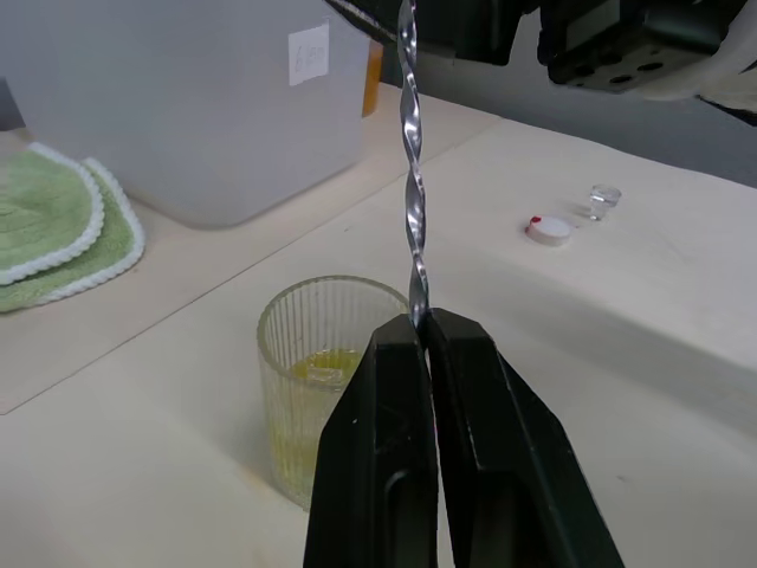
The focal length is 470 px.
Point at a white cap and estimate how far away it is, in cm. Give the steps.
Position in the image: (547, 231)
Edges: (525, 230), (571, 230)
Size in pixels = 571 − 525 = 46 px
True size ≈ 4.2 cm
Distance = focal length × true size ÷ size in pixels = 470 × 4.2 ÷ 46 = 42.9 cm
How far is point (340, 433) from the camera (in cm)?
6.4
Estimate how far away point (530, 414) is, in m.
0.064
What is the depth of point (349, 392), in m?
0.071
